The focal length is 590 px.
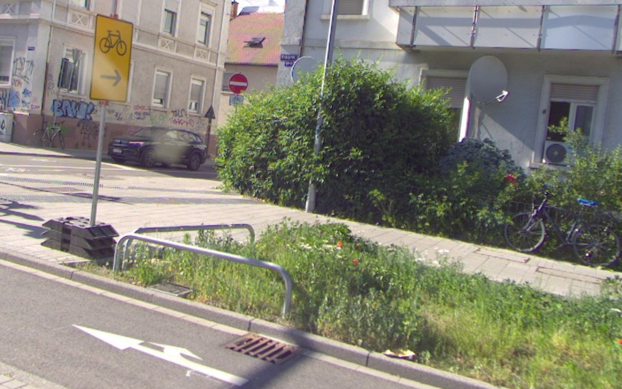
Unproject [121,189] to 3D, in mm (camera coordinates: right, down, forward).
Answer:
(-4614, -112, 13949)

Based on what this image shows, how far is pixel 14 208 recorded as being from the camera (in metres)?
9.07

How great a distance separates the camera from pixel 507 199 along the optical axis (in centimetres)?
1122

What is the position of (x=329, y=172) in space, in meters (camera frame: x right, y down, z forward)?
(0.35, -0.43, 12.21)

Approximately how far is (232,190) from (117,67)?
30.1 ft

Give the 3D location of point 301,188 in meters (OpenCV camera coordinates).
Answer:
(-0.24, -0.13, 12.83)

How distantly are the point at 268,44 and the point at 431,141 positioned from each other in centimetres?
3338

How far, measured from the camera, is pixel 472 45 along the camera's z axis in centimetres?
1507

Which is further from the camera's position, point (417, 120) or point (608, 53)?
point (608, 53)

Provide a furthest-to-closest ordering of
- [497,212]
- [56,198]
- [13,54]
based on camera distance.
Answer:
[13,54], [497,212], [56,198]

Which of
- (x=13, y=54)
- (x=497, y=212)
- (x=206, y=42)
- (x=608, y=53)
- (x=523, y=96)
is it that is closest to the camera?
(x=497, y=212)

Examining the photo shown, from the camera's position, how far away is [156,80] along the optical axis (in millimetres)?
29734

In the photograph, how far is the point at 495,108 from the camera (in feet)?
52.2

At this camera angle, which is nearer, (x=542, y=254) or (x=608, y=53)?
(x=542, y=254)

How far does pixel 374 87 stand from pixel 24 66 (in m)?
17.6

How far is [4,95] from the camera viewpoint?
78.5 ft

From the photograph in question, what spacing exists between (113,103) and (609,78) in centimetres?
1266

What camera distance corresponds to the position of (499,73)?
15475mm

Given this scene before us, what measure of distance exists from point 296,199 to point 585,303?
6.61 meters

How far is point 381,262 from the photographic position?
21.7 ft

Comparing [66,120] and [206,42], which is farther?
[206,42]

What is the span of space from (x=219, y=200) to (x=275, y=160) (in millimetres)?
1533

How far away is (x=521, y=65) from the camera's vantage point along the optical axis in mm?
15652
